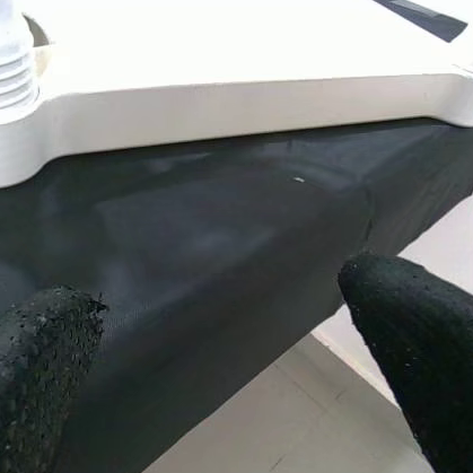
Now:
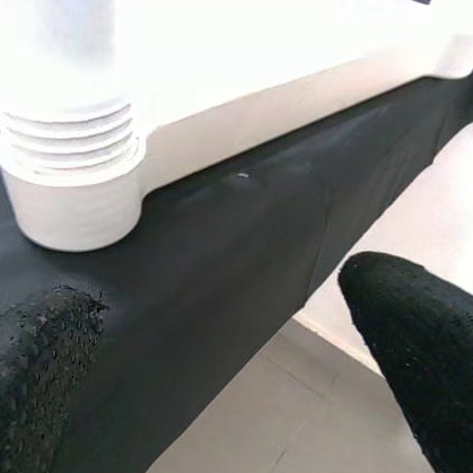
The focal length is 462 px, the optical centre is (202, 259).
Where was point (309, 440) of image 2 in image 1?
[307, 451]
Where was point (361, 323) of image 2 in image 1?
on the gripper
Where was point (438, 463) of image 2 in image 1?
on the gripper
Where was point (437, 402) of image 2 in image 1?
on the gripper
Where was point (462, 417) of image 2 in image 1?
on the gripper
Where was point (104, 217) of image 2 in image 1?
moved
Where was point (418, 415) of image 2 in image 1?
on the gripper
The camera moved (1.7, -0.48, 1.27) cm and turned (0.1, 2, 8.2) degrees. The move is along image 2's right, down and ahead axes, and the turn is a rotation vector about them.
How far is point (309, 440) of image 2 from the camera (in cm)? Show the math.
Same point in image 1: (307, 451)
Lens distortion: small
Corrected for the turn = (307, 451) rotated by (-0.1, -2, -8.2) degrees = (316, 435)
Parallax in x = 316 - 309 = 7 px, too small to triangulate
Depth by eye: about 83.8 cm
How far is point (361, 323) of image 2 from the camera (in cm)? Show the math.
Same point in image 1: it moves with the camera, so can't triangulate
Depth by eye: about 9.7 cm
